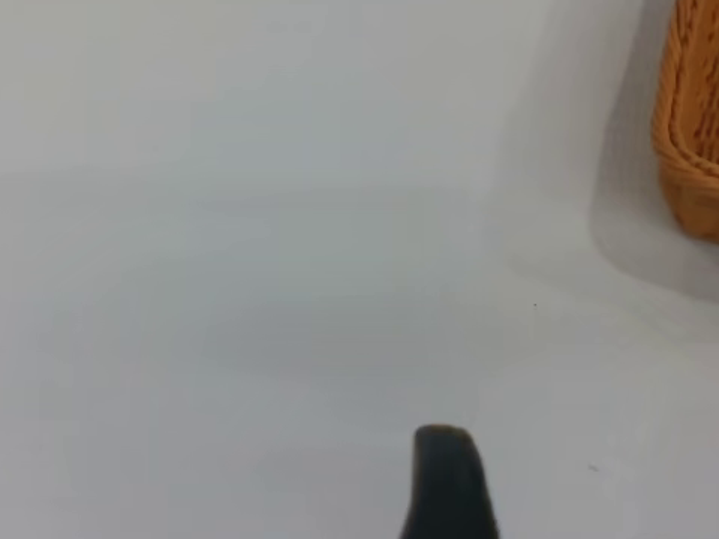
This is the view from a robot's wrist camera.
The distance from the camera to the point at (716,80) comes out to sixty centimetres.
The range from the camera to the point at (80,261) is fifty-seven centimetres.
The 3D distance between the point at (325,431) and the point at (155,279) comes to fifteen centimetres.
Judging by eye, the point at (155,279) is fifty-seven centimetres from the camera.
